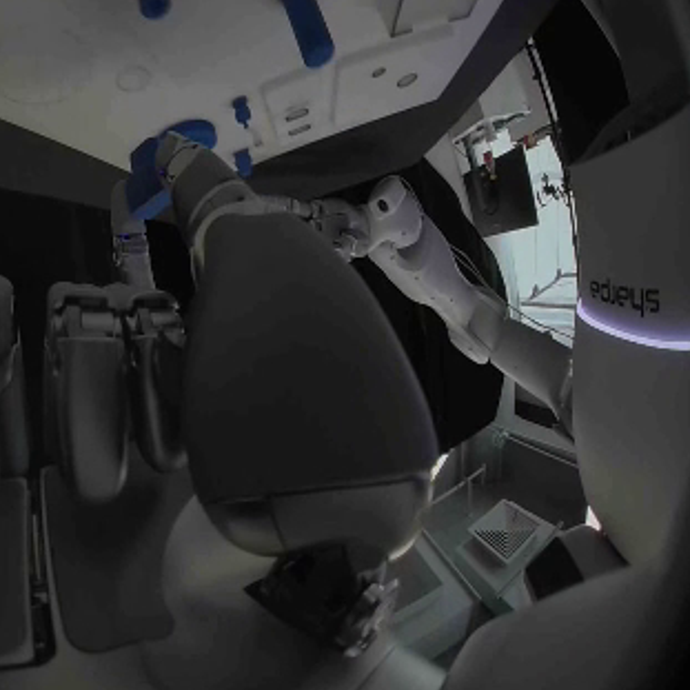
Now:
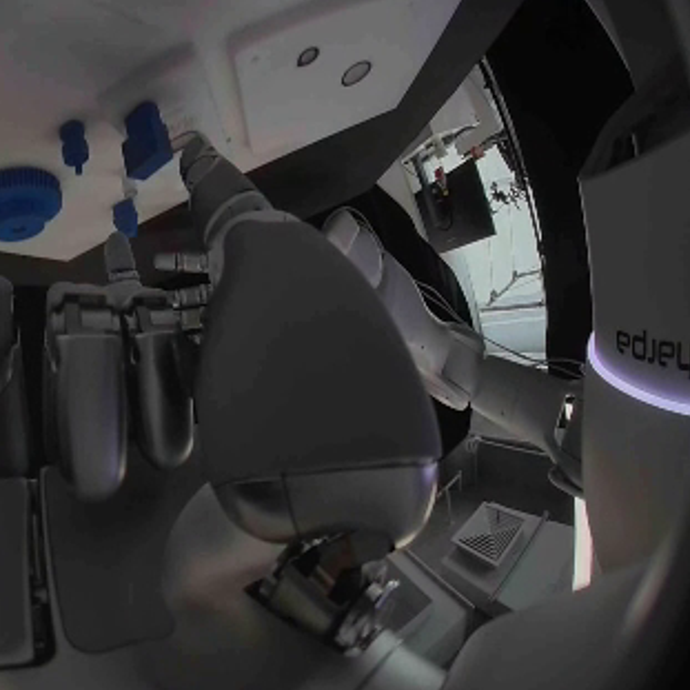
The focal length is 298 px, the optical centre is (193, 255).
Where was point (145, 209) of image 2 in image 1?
[258, 156]
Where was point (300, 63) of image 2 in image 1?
[374, 75]
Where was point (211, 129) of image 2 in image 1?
[314, 107]
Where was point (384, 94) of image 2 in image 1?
[428, 92]
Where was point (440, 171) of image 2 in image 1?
[489, 155]
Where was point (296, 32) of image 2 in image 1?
[373, 60]
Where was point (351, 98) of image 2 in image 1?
[403, 94]
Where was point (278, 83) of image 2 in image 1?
[359, 85]
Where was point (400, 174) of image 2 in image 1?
[450, 152]
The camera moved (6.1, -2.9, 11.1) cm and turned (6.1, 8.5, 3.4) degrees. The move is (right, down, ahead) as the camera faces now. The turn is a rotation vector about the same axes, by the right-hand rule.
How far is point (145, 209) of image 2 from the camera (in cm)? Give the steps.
Same point in image 1: (258, 156)
Lens distortion: too large to triangulate
Depth by eye ~ 28.4 cm
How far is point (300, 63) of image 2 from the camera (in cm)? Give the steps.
Same point in image 1: (374, 75)
Lens distortion: too large to triangulate
Depth by eye ~ 14.4 cm
